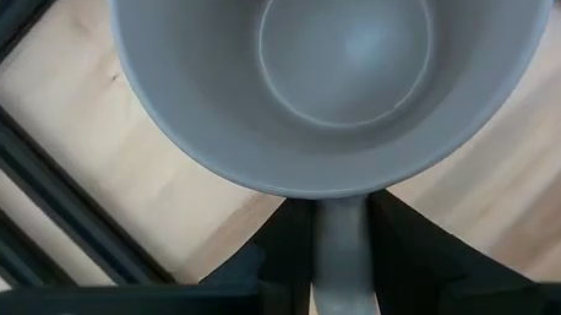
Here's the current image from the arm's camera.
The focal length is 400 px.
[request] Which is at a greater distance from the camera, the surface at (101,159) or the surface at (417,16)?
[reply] surface at (101,159)
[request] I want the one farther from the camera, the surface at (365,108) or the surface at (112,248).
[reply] surface at (112,248)
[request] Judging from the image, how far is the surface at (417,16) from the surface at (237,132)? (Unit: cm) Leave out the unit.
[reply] 6.4
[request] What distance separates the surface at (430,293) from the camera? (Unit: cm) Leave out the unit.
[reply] 6.1
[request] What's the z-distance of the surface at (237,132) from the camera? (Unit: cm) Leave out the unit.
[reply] 9.8
